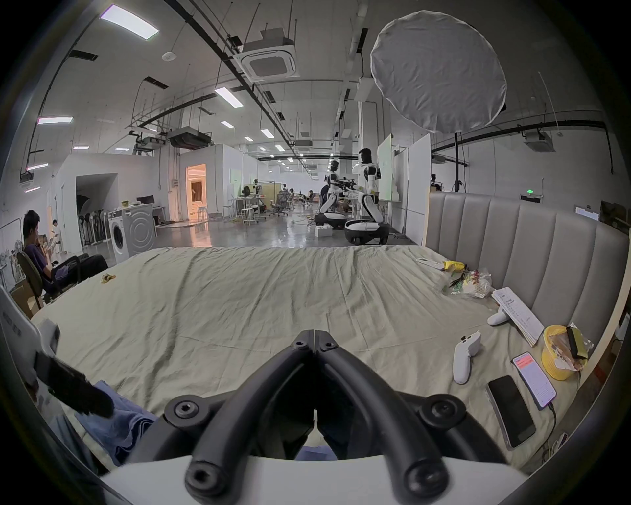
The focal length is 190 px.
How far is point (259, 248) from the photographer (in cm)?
102.0

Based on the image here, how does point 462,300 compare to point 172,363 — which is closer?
point 172,363

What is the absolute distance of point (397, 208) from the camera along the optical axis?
3.639 metres

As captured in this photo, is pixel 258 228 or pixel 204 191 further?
pixel 204 191

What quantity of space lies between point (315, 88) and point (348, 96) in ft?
3.897

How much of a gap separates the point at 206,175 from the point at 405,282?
762.2cm

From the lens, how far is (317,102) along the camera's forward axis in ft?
18.059

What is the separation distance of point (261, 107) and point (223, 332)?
618.0cm

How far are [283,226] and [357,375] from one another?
4.720 metres

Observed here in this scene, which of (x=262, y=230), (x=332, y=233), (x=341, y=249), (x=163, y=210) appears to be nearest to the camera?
(x=341, y=249)

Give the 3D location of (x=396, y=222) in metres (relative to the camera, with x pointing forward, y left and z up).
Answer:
(3.741, -1.740, 0.663)

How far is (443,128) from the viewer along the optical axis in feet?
2.685

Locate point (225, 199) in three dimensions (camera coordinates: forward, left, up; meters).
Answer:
(6.284, 3.356, 2.001)

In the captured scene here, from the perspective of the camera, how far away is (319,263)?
81.1 cm

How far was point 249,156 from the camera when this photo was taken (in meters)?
6.736

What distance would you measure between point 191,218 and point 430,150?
7577 mm

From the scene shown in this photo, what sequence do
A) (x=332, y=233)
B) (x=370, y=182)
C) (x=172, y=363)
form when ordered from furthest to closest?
(x=332, y=233), (x=370, y=182), (x=172, y=363)

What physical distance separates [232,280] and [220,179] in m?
6.876

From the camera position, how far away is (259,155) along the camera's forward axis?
6942 millimetres

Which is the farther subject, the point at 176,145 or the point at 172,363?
the point at 176,145

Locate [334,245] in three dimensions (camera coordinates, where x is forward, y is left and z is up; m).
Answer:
(2.921, -0.300, 0.118)

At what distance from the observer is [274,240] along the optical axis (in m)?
3.416

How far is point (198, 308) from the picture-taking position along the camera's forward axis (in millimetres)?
449
